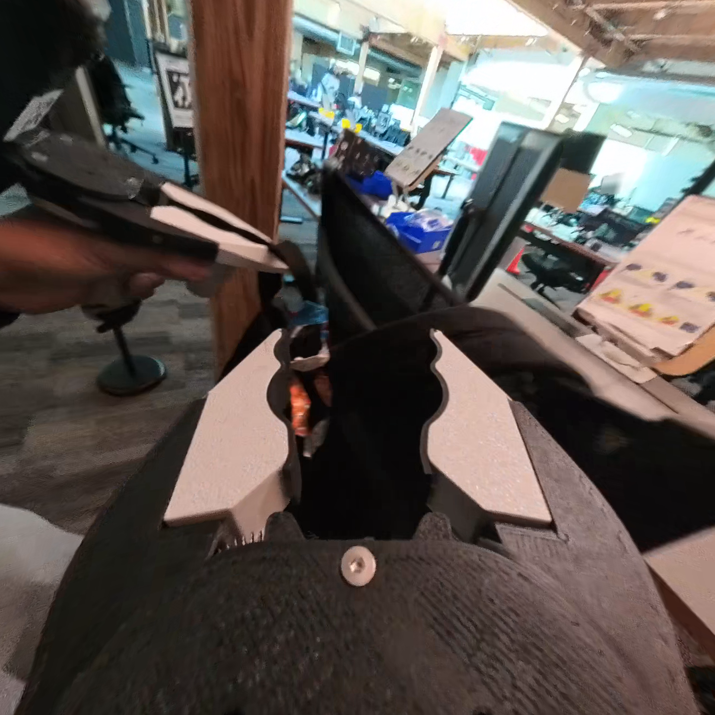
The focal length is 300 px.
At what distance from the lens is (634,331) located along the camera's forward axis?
0.886m

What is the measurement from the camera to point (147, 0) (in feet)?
11.330

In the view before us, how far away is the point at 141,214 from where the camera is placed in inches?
7.11

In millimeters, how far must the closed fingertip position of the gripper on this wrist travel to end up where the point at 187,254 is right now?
136

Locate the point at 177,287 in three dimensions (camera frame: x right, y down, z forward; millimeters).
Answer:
(-1145, -446, 1904)

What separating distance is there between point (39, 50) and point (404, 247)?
0.231 m

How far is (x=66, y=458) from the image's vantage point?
1032 millimetres

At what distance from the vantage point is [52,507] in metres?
0.922

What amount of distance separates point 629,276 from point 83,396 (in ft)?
6.596

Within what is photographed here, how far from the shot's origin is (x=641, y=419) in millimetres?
126

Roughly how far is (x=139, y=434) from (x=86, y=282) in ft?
3.998

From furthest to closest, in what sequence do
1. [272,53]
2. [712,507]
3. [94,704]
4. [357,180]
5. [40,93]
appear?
1. [357,180]
2. [272,53]
3. [40,93]
4. [712,507]
5. [94,704]

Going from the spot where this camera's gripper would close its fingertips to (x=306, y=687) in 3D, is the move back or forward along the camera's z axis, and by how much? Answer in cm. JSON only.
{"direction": "back", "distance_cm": 11.4}

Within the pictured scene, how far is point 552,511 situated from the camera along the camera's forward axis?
0.062 metres

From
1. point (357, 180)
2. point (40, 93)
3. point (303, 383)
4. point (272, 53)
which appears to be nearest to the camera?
point (40, 93)

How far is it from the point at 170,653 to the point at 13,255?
0.230 meters

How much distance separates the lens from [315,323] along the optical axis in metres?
0.230

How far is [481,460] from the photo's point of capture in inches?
2.83

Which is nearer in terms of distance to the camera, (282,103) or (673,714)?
(673,714)

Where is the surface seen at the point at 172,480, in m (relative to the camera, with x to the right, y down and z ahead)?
(-0.041, 0.027, 0.067)

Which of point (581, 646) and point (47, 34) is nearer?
point (581, 646)

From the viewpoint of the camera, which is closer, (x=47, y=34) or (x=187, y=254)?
(x=47, y=34)

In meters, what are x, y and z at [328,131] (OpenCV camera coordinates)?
(-0.462, -3.612, 4.797)

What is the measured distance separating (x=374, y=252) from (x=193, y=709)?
31.1 cm

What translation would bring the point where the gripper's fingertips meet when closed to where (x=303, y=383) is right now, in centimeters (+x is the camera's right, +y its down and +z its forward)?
(-4.9, 3.7, 11.6)

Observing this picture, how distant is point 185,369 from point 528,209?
1479 millimetres

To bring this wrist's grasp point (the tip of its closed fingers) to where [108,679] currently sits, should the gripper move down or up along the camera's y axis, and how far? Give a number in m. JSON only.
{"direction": "down", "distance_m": 0.056}
